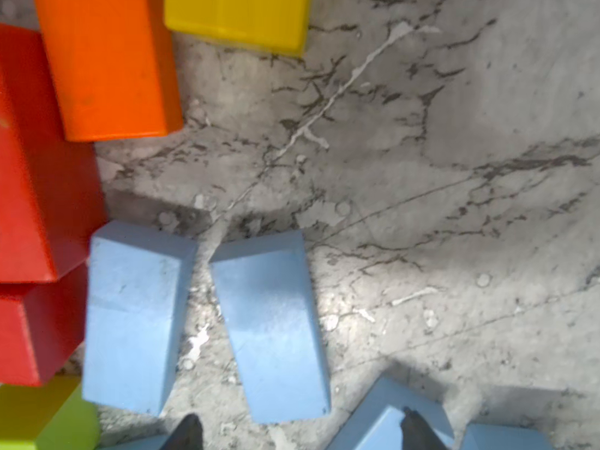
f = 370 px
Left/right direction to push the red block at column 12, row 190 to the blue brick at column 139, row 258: right.
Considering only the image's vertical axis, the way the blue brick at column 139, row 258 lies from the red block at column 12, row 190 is down.
